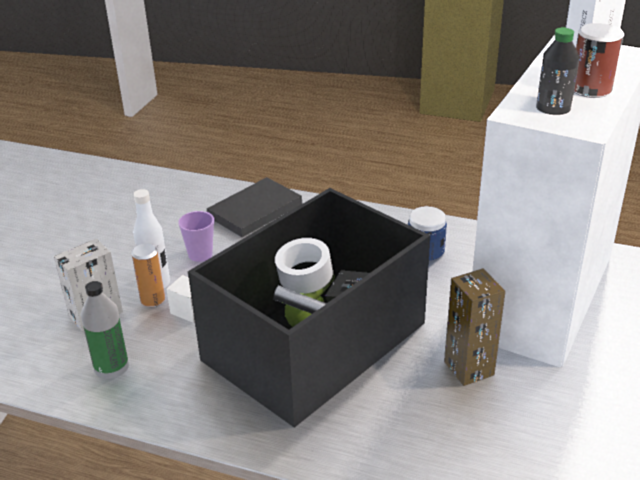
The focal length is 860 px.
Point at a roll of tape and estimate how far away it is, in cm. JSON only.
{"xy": [300, 254], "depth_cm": 165.2}
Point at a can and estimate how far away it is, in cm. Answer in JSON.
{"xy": [597, 59], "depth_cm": 144.2}
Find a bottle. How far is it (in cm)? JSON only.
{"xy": [103, 333], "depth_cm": 157.5}
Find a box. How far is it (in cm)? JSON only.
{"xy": [254, 206], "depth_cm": 207.4}
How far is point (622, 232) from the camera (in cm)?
360.6
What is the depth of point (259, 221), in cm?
203.3
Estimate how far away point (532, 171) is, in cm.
144.2
